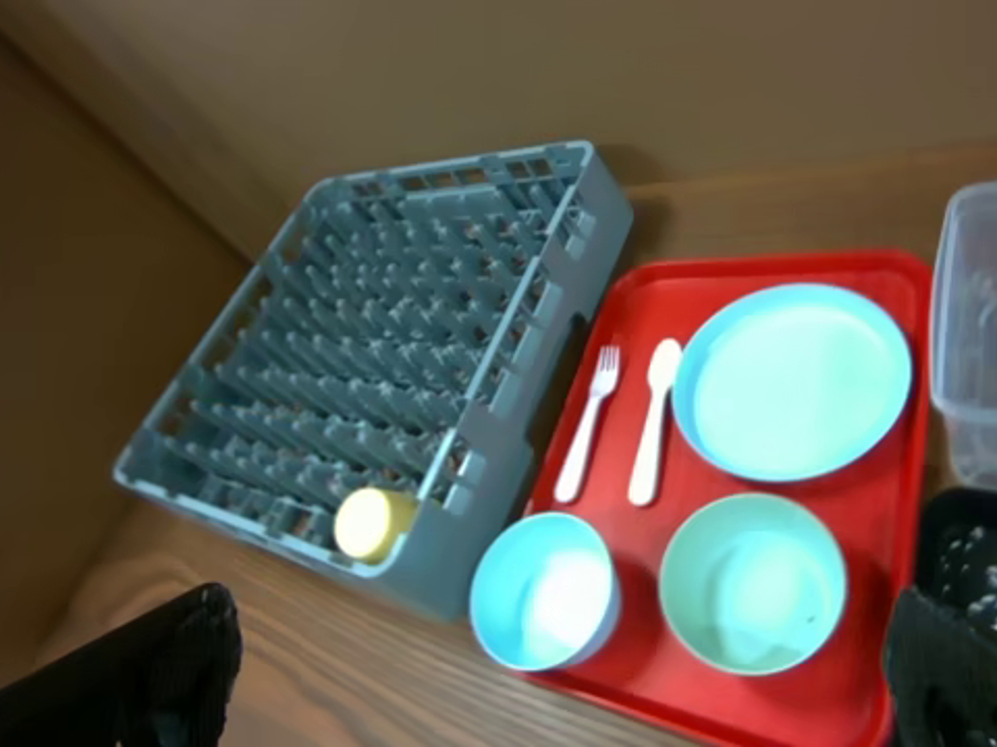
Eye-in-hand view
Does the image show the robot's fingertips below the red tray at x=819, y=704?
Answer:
no
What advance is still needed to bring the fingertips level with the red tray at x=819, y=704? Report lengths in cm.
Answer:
22.2 cm
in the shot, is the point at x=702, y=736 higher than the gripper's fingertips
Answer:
no
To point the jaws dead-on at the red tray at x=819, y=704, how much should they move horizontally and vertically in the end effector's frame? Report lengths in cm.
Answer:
16.0 cm to the right and 29.1 cm down
